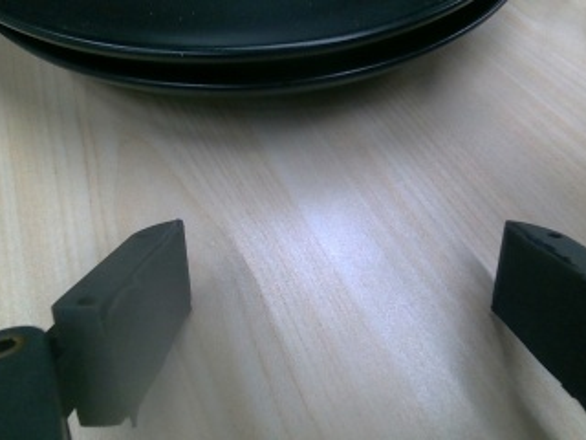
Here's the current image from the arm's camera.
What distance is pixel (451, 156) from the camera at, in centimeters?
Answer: approximately 12.3cm
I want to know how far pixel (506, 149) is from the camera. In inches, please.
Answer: approximately 4.9in
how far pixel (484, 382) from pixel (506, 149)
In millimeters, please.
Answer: approximately 72mm
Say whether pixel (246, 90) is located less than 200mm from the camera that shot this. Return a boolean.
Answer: true
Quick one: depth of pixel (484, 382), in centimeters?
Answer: approximately 9.1cm
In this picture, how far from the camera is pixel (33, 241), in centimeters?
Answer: approximately 11.4cm
